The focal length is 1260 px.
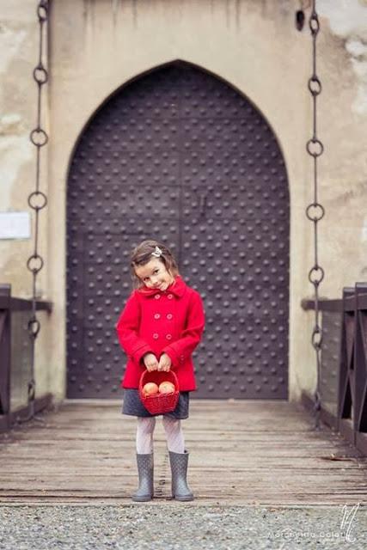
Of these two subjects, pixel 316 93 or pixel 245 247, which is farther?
pixel 245 247

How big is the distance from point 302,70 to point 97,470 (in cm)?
489

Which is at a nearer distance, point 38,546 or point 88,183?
point 38,546

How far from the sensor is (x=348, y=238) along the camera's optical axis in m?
10.2

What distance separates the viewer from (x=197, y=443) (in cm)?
784

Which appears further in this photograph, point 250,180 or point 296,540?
point 250,180

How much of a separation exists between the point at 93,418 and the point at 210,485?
10.8 feet

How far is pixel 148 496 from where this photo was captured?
5.71 m

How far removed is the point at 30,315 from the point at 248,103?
2722 mm

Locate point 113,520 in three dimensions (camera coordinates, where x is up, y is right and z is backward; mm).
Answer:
(-1010, -287, -5195)

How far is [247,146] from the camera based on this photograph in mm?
10648

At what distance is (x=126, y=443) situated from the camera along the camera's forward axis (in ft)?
25.5

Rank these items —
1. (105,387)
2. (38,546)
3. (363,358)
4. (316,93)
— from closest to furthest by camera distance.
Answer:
1. (38,546)
2. (363,358)
3. (316,93)
4. (105,387)

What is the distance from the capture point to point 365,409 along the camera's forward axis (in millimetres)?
7066

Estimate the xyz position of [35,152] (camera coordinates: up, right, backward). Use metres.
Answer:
(1.00, -1.20, -10.26)

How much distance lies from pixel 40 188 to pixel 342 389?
342cm

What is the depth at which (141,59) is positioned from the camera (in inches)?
410

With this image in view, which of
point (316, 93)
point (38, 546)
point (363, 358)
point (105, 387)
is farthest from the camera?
point (105, 387)

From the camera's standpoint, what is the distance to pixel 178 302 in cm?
565

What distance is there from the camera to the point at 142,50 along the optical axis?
34.2ft

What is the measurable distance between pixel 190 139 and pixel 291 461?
4.26 metres

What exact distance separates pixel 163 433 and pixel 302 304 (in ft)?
7.89

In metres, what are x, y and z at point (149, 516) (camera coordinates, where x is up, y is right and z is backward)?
(-1.01, -0.14, -5.28)
